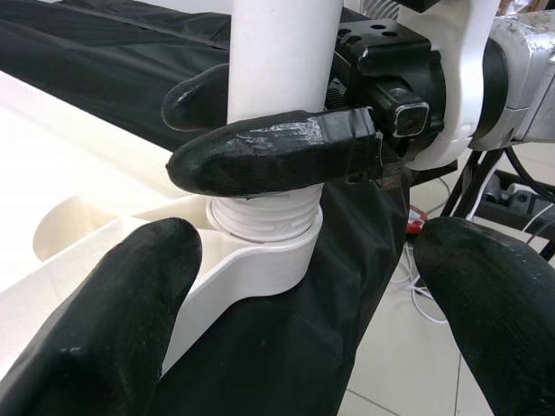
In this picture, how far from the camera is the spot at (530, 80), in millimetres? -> 145mm
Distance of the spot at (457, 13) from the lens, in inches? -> 4.7in
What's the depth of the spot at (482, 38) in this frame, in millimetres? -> 121mm
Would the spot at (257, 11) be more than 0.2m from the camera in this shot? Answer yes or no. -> no
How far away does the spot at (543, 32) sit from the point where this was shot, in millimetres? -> 145mm
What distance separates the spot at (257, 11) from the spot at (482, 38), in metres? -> 0.075m
